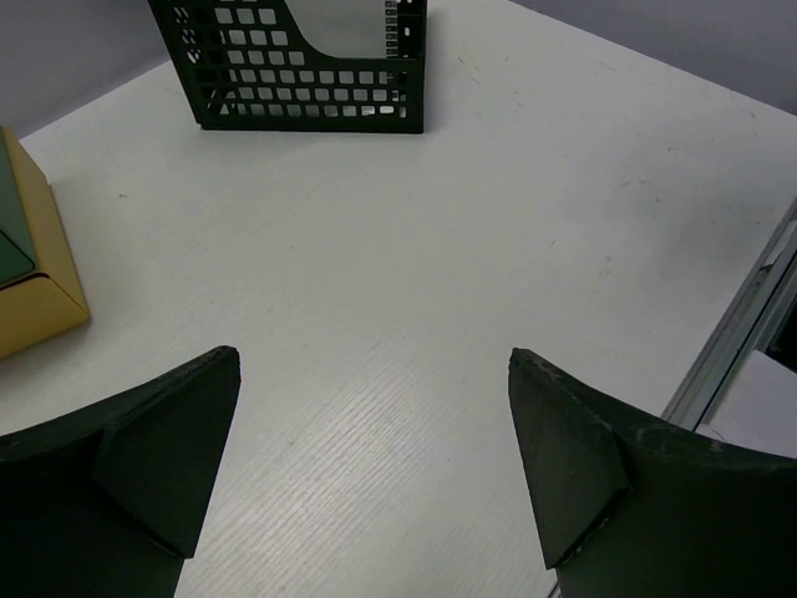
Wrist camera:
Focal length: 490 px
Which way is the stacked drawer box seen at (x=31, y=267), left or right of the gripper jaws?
left
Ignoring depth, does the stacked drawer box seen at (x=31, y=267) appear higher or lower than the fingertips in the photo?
higher
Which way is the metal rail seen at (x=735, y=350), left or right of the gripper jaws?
right
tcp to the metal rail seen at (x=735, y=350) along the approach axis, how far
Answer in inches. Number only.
5.8
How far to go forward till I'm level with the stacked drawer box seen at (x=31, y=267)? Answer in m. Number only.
0.167
